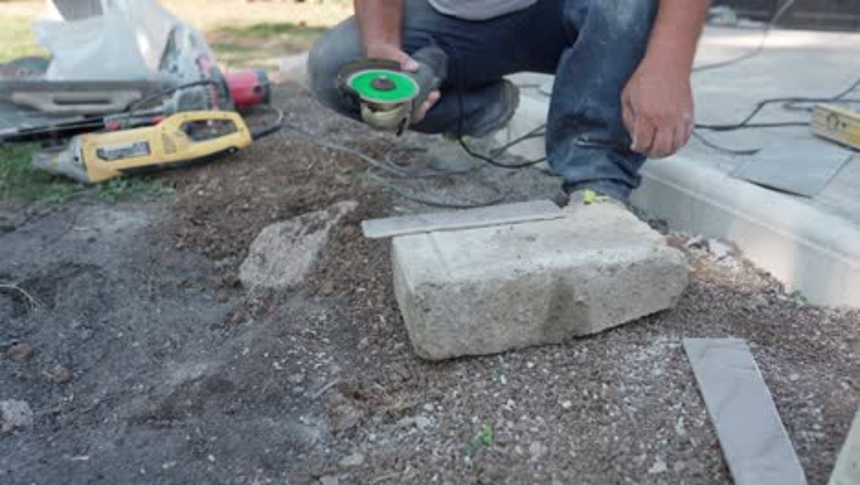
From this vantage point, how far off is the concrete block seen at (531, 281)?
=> 1.51 meters
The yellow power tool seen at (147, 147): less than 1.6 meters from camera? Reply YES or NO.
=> NO
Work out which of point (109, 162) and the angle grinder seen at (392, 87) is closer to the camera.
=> the angle grinder seen at (392, 87)
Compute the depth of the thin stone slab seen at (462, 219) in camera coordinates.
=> 1.68 meters
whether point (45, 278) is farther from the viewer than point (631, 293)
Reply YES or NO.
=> YES
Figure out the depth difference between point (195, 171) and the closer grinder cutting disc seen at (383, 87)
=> 0.54 meters
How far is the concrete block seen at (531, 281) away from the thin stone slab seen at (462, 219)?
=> 0.21 meters
